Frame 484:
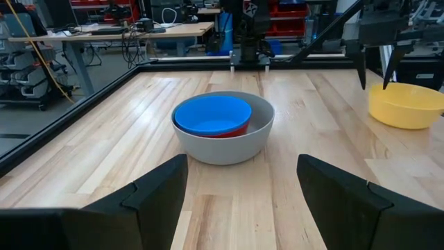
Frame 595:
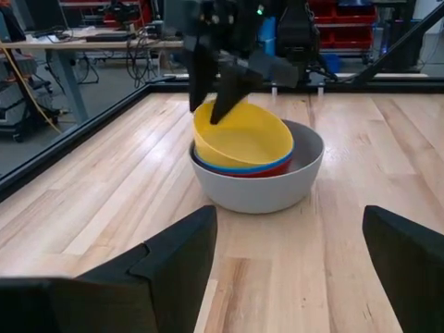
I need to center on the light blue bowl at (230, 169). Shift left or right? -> left
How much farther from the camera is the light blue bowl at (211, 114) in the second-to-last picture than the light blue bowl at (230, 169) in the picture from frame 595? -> 93 mm
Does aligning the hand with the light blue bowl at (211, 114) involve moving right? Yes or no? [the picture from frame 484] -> no
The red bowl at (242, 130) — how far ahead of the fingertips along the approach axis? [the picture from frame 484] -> 217 mm
